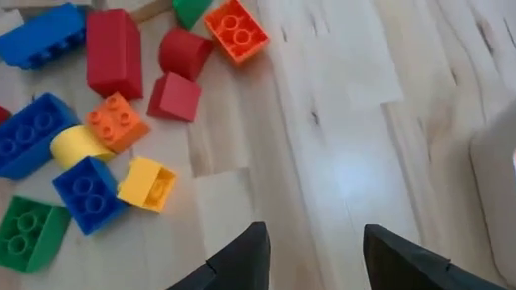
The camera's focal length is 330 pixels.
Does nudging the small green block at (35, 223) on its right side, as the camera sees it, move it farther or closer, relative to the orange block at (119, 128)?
Farther
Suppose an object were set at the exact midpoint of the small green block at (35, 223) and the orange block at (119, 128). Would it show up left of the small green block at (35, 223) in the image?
No
